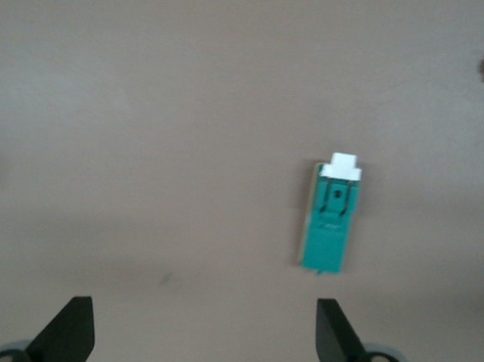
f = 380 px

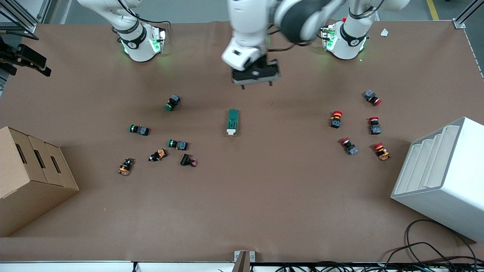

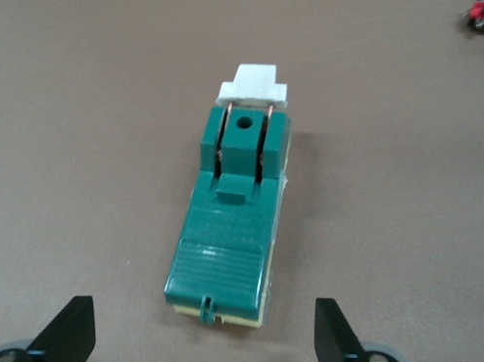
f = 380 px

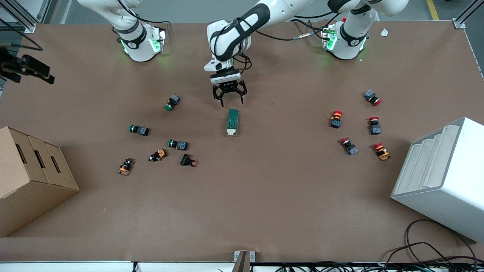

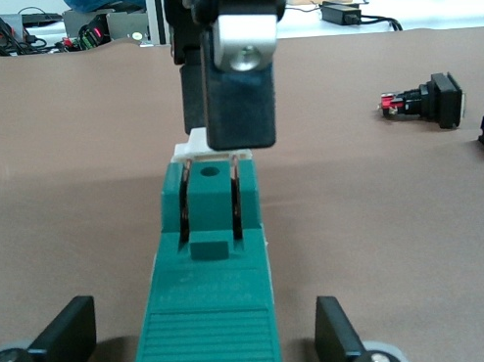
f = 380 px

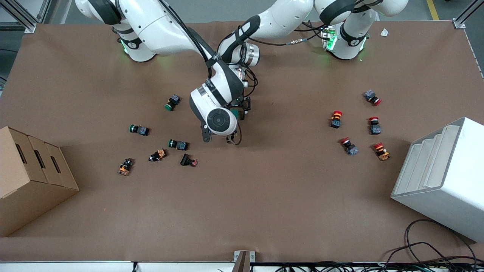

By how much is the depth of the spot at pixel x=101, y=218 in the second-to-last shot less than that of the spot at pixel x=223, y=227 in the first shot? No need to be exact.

24 cm.

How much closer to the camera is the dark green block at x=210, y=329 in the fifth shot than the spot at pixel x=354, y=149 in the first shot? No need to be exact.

33 cm.

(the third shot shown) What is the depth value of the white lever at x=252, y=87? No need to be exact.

21 cm.

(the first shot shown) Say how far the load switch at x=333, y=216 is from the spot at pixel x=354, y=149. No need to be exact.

9 cm.

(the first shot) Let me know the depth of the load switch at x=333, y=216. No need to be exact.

42 cm.

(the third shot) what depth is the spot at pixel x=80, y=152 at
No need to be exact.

26 cm.

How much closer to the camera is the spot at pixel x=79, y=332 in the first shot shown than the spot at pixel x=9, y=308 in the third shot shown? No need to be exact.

6 cm.

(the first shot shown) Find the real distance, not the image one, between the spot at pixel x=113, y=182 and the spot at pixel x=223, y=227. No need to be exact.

15 cm.

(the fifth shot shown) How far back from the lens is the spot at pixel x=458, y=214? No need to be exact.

22 cm.

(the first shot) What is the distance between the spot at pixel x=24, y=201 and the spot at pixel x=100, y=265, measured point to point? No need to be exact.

13 cm.

